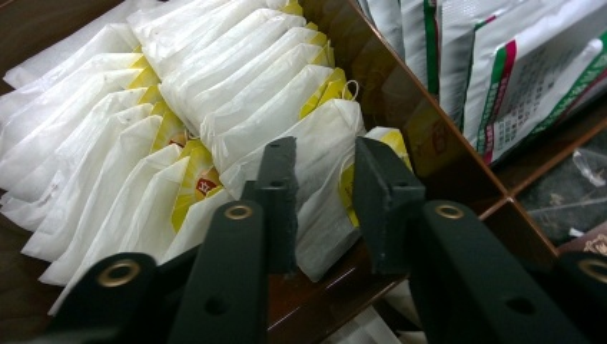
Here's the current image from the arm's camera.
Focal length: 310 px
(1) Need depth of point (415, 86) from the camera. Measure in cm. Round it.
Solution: The camera is 9 centimetres from point (415, 86).
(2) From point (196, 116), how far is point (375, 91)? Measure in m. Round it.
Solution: Best guess: 0.06 metres.
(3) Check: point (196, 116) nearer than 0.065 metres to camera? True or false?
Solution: False.
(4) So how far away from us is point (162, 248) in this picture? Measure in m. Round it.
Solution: 0.10 metres from the camera.
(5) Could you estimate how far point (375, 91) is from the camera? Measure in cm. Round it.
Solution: Point (375, 91) sits about 11 centimetres away.
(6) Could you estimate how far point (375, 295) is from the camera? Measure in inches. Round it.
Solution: Maybe 3 inches.
